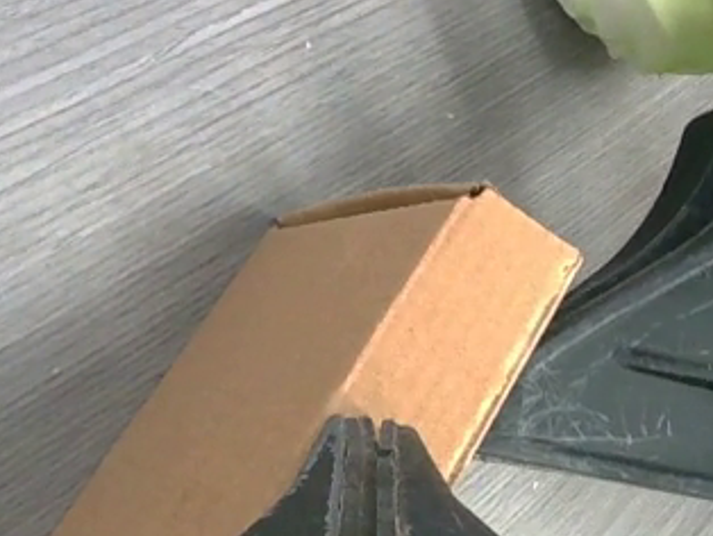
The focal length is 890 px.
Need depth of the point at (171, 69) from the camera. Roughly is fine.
Around 22cm
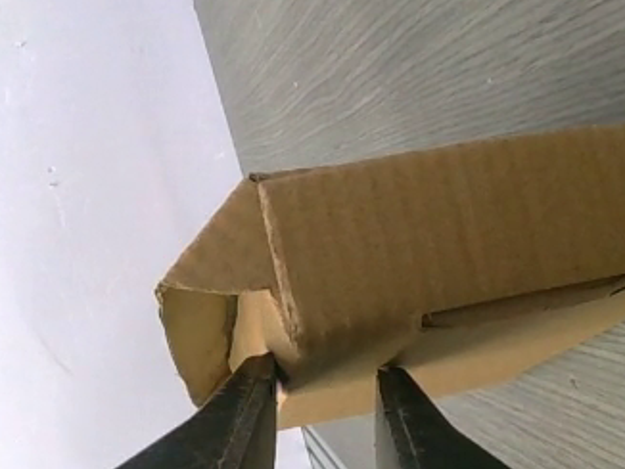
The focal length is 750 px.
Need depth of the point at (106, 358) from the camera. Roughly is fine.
Around 74cm
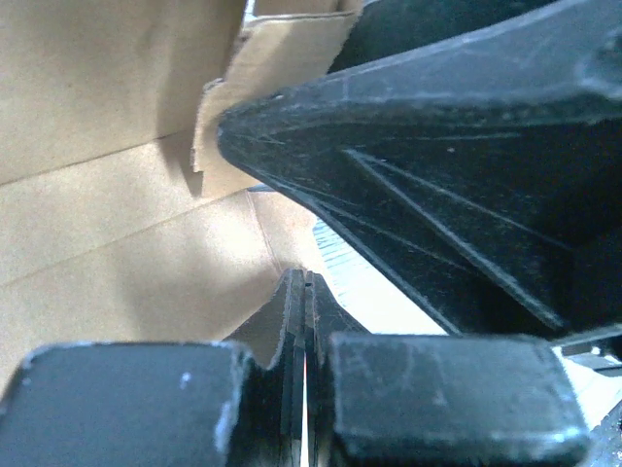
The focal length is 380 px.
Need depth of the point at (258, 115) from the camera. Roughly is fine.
Around 8cm
